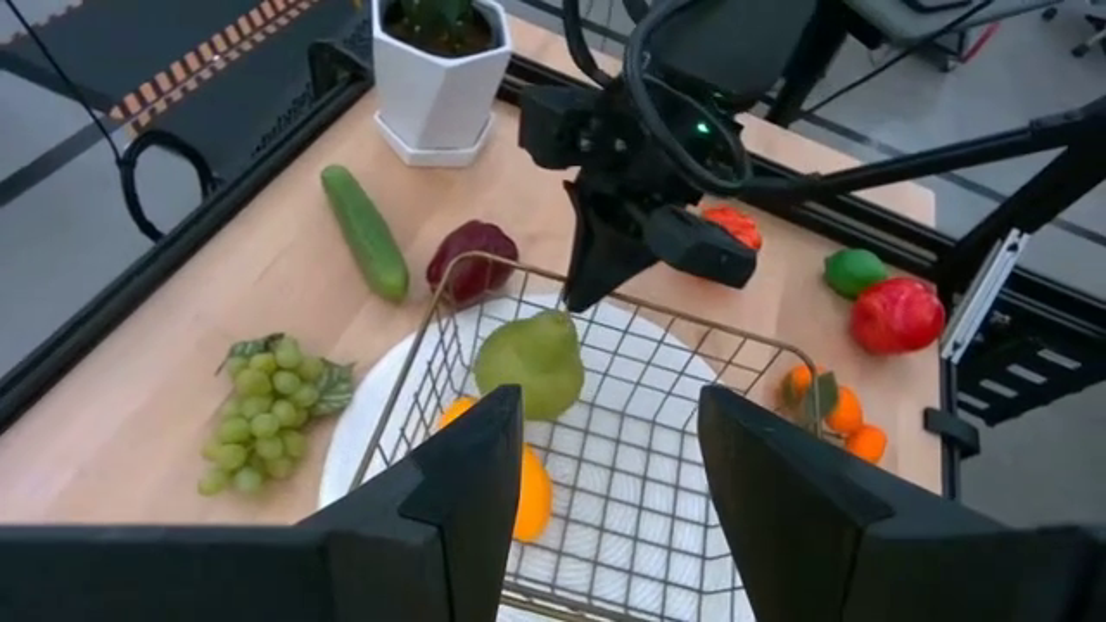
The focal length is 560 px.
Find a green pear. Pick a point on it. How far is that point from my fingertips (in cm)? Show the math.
Where the fingertips would meet: pixel (609, 414), depth ≈ 11.0 cm
Green pear: pixel (527, 356), depth ≈ 39.3 cm
Ahead = object depth - fingertip depth = 39.3 - 11.0 = 28.3 cm
Right of the fingertips ≈ -3.1 cm
Down from the fingertips ≈ 0.9 cm
Straight-line distance = √(ahead² + right² + down²) = √(28.3² + (-3.1)² + 0.9²) = 28.5 cm
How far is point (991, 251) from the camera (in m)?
0.607
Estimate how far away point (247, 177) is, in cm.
54.2
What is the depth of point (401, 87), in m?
0.540
